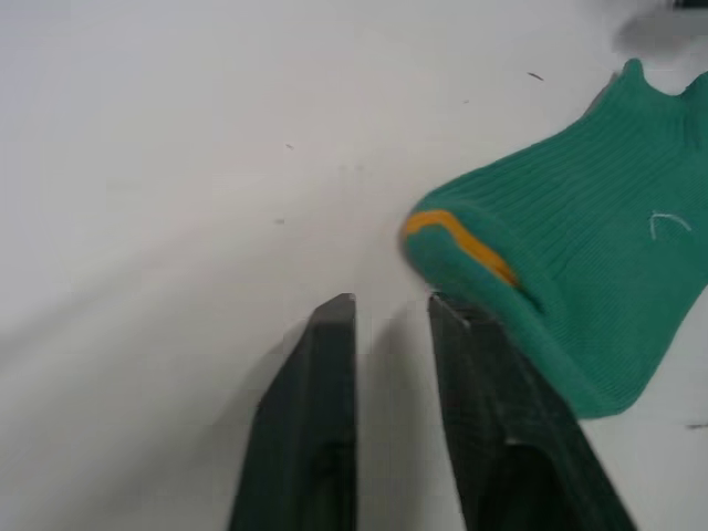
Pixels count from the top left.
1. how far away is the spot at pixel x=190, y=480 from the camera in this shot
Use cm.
9.0cm
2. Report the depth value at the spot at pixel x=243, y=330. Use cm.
10.9cm
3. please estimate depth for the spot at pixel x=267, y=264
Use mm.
119mm
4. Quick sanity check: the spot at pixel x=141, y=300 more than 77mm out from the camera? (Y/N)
Y
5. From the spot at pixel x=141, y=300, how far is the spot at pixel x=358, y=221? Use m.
0.064m
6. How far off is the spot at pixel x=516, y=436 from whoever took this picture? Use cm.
5.8cm
